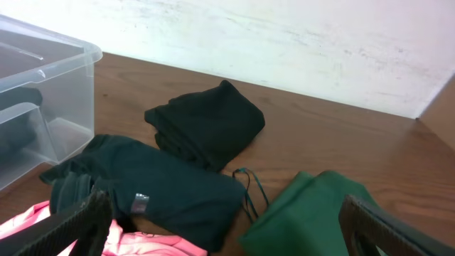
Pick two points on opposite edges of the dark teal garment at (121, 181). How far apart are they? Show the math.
Physical size ≈ 20.8 cm
Endpoints: (58, 165), (236, 212)
Size in the image = √((236 - 58)² + (212 - 165)²) = 184 px
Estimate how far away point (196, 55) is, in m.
0.599
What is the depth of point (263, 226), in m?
0.225
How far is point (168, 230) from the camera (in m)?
0.248
